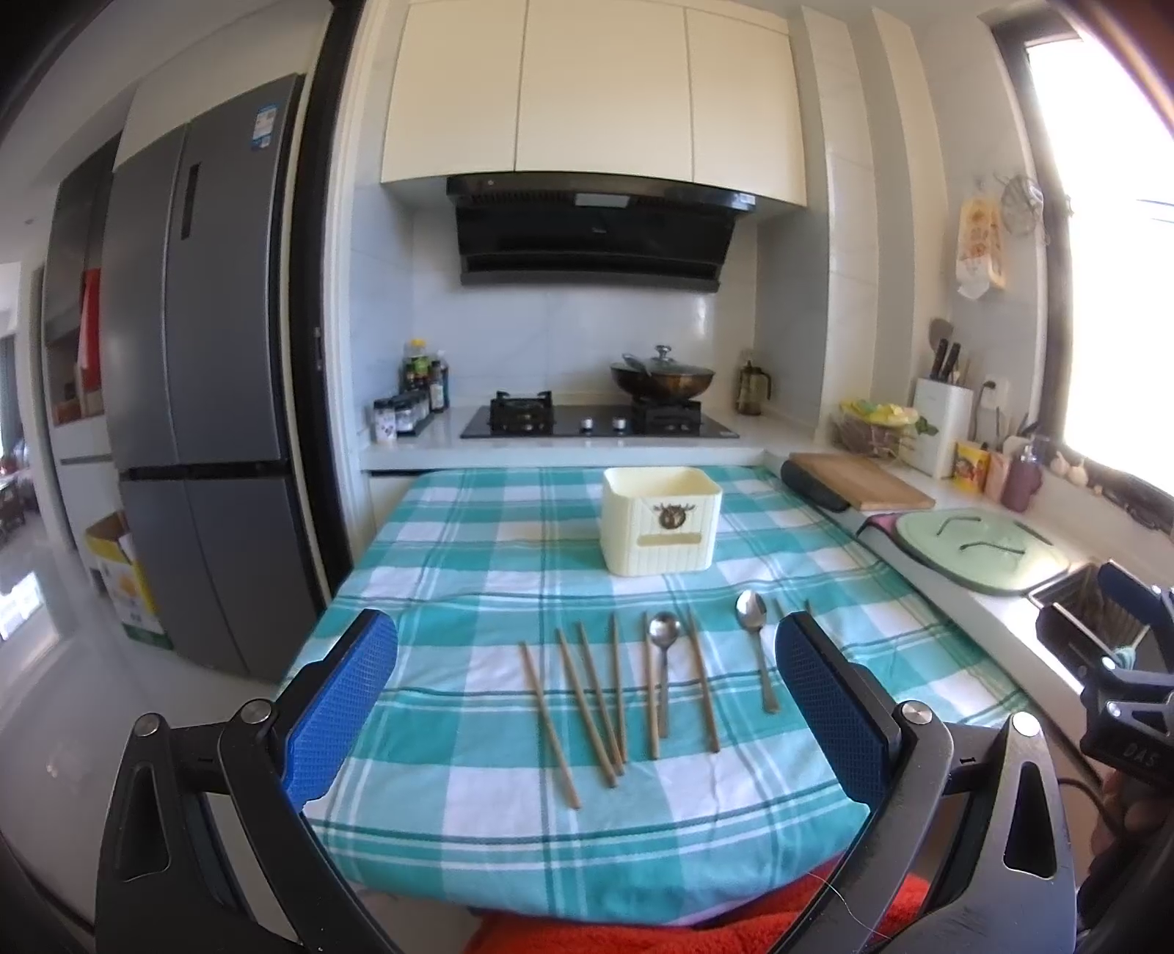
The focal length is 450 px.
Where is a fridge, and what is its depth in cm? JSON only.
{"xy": [234, 531], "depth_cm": 98.4}
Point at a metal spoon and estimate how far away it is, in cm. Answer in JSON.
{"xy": [752, 607], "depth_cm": 53.5}
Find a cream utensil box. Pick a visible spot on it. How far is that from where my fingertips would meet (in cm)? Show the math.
Where the fingertips would meet: pixel (582, 603), depth ≈ 13.1 cm
Cream utensil box: pixel (658, 525), depth ≈ 61.7 cm
Forward = object depth - fingertip depth = 61.7 - 13.1 = 48.6 cm
Right of the fingertips ≈ 10.3 cm
Down from the fingertips ≈ 1.9 cm
Distance = sqrt(forward^2 + right^2 + down^2) = sqrt(48.6^2 + 10.3^2 + 1.9^2) = 49.7 cm
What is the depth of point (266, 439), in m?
0.92
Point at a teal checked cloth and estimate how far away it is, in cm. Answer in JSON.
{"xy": [446, 803], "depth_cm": 28.6}
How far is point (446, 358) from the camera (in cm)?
149.8
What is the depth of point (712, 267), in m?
1.37
